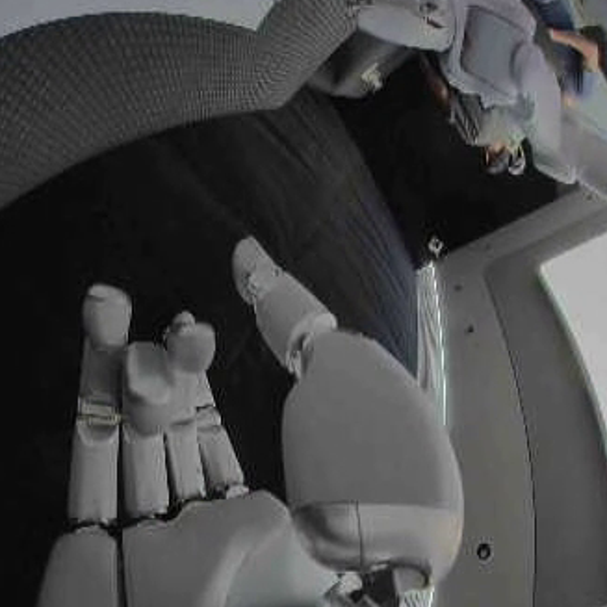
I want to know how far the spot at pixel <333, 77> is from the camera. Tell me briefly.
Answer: Around 126.8 centimetres.
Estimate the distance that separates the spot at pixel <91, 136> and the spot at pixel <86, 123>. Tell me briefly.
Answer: Approximately 2.4 centimetres.
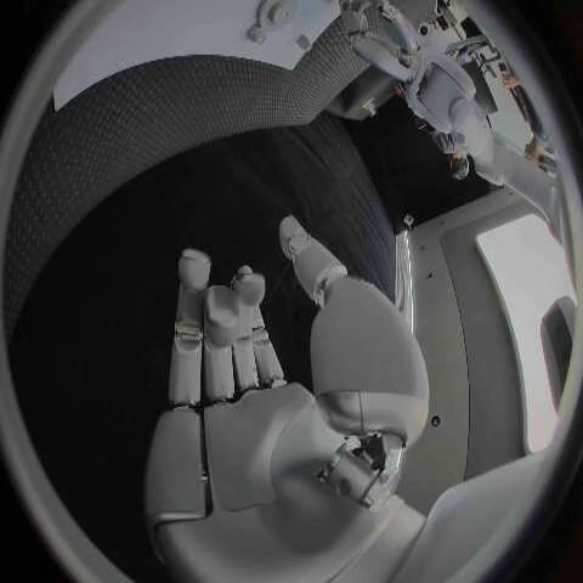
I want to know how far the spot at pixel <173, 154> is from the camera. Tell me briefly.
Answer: Around 22.0 centimetres.
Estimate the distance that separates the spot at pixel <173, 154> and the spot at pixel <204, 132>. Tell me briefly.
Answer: Approximately 7.2 centimetres.
